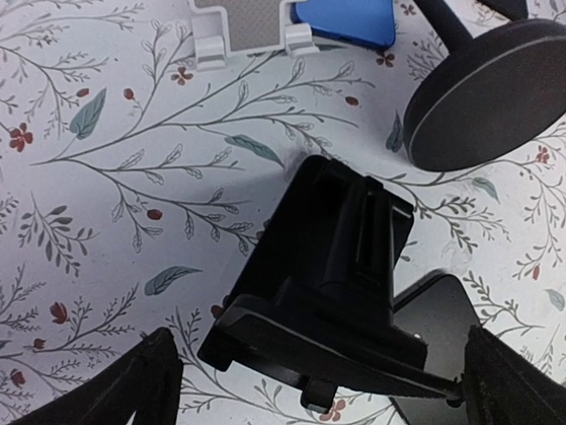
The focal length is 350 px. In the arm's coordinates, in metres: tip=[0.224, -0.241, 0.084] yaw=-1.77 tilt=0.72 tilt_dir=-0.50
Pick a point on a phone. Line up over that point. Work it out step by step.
Phone: pixel (349, 8)
Going straight down, the gripper lands at: (321, 351)
Gap right in the image ~ 0.036 m
Gap up in the image ~ 0.183 m
Image right, in the arm's axes = (cos(yaw), sin(yaw)) = (cos(-1.77), sin(-1.77)) = (-0.198, -0.980)
Image up, in the arm's axes = (-sin(yaw), cos(yaw)) = (0.980, -0.198)
Move = gap right * image right + gap up * image up = 0.036 * (-0.198, -0.980) + 0.183 * (0.980, -0.198) = (0.172, -0.072) m
Target = tip + move = (0.224, -0.241) + (0.172, -0.072) = (0.396, -0.313) m
Distance to move = sqrt(0.172**2 + (-0.072)**2) = 0.186 m
Lined up before moving (within 0.02 m)? 0.186 >= 0.02, so no
